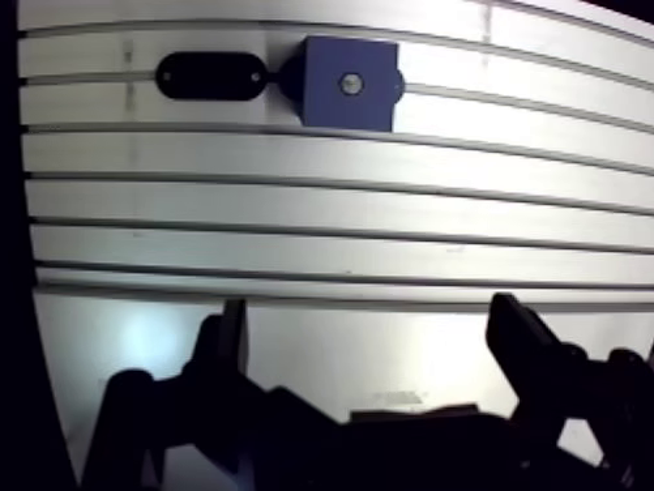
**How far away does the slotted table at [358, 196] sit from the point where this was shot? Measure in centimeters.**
49.4

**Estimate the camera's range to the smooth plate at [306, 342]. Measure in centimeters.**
53.7

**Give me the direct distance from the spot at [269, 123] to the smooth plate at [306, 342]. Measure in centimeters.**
23.5

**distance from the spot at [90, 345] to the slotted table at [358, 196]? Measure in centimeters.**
33.8

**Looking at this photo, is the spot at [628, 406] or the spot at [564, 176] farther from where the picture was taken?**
spot at [564, 176]

